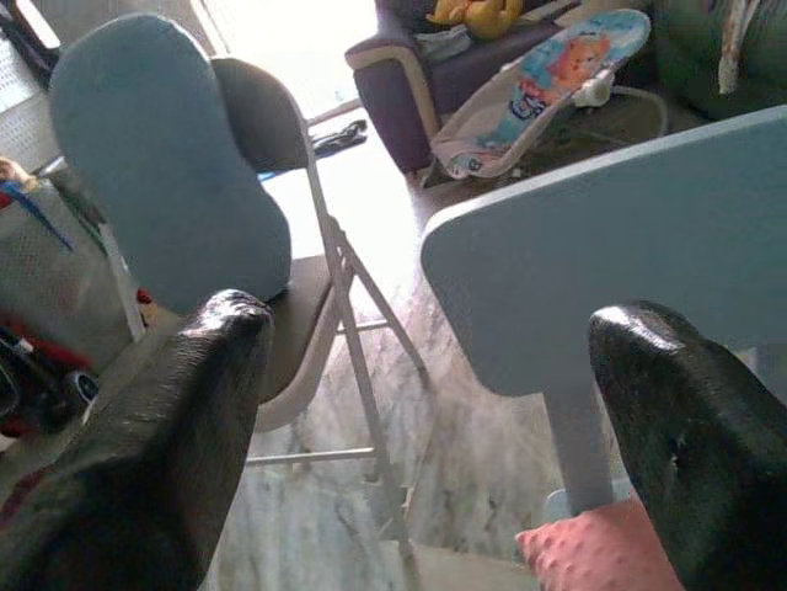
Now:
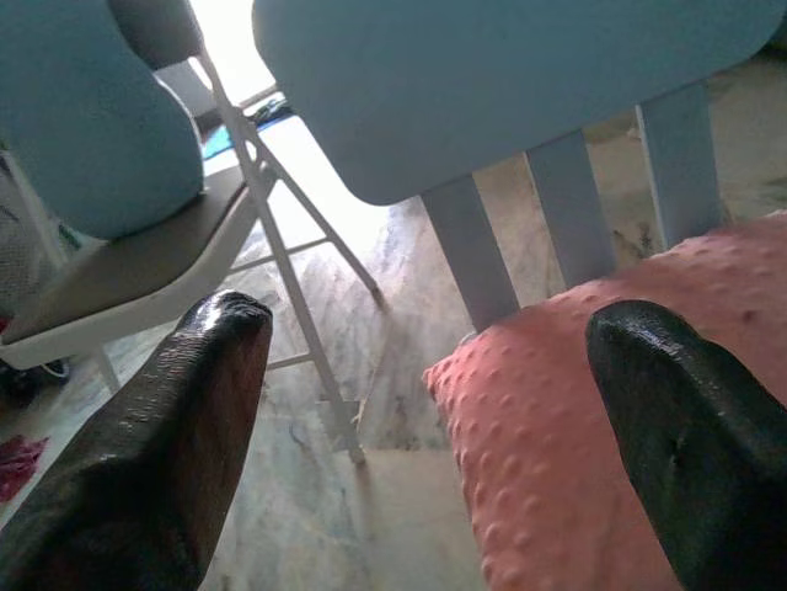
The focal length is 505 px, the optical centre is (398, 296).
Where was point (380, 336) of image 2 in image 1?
[427, 420]
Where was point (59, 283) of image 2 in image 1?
[141, 357]
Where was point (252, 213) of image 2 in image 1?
[337, 316]
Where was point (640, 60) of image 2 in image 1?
[768, 320]
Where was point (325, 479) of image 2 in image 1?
[371, 567]
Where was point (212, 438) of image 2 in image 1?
on the gripper
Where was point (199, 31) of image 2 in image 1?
[309, 147]
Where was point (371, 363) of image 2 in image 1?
[418, 448]
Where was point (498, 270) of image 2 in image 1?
[603, 457]
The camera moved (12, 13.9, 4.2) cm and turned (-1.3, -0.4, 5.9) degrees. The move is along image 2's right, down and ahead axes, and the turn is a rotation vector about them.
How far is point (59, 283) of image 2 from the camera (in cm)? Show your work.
Same point in image 1: (141, 357)
Lens distortion: small
Without the rotation = (141, 357) rotated by (1.3, 0.4, -5.9) degrees = (153, 371)
Parallax in x = 153 - 59 = 94 px
Pixels from centre = 153 - 398 = -245 px
Depth = (focal length × move right - pixels from centre × move ahead) / parallax = (505 × 12 - (-245) × 4.2) / 94 = (6060 - (-1029)) / 94 = 7089 / 94 = 75.4 cm
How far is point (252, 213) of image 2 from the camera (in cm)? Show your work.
Same point in image 1: (337, 316)
Lens distortion: small
Without the rotation = (337, 316) rotated by (1.3, 0.4, -5.9) degrees = (342, 311)
Parallax in y = 311 - 213 = 98 px
Pixels from centre = 311 - 296 = 15 px
Depth = (focal length × move down - pixels from centre × move ahead) / parallax = (505 × 13.9 - 15 × 4.2) / 98 = (7019.5 - 63) / 98 = 6956.5 / 98 = 71.0 cm
